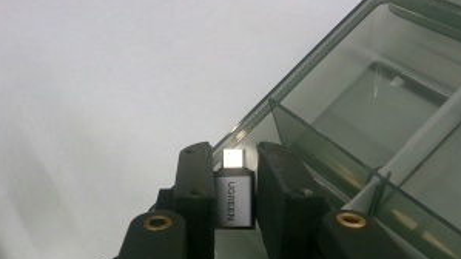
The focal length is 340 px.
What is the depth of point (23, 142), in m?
0.227
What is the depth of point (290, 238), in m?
0.078
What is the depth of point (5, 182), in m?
0.219
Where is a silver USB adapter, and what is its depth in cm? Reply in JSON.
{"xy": [235, 176], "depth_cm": 9.5}
